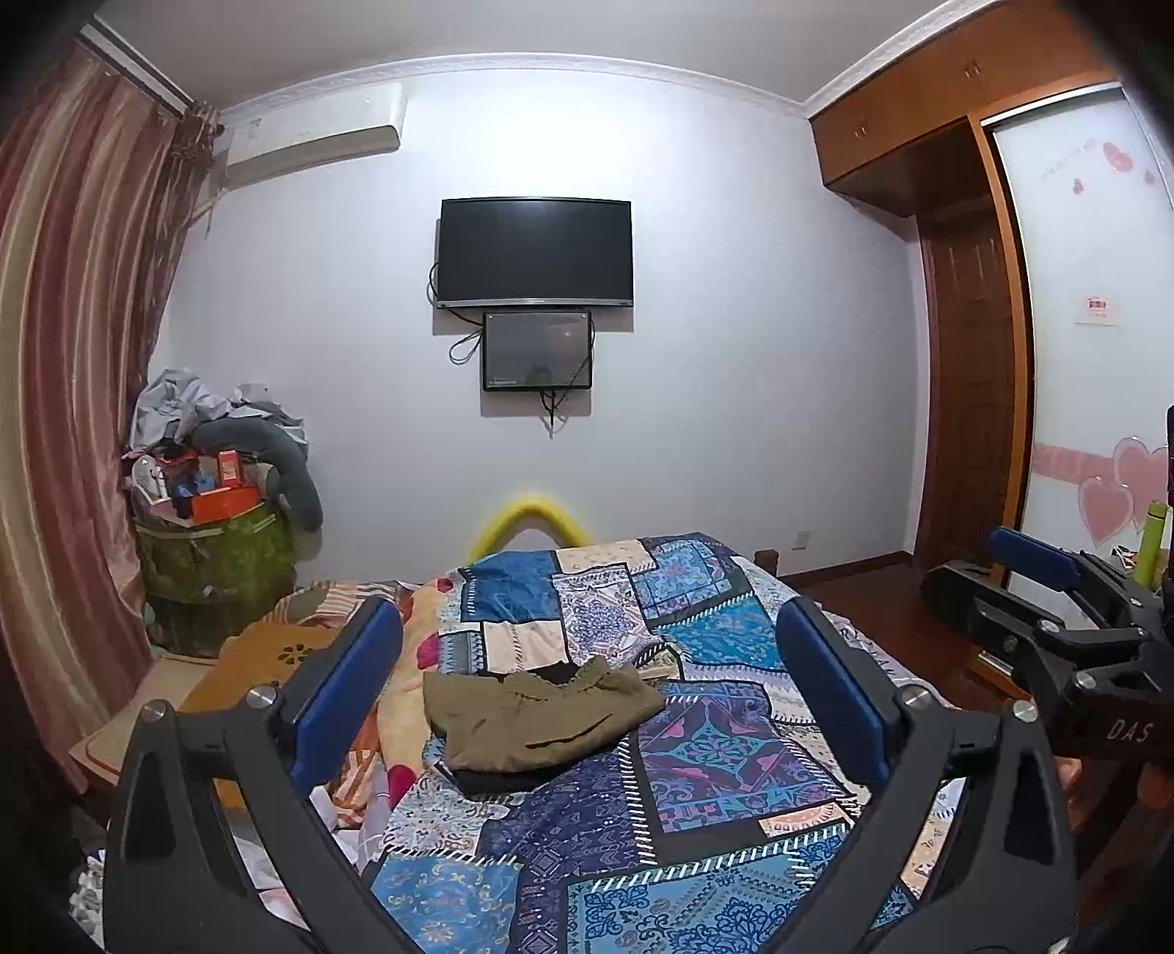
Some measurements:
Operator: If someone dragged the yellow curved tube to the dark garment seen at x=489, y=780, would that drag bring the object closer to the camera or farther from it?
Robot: closer
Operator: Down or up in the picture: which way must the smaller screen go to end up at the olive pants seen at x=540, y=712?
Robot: down
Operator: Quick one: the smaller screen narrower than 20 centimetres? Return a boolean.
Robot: false
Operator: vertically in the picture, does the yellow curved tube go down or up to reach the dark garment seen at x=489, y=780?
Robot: down
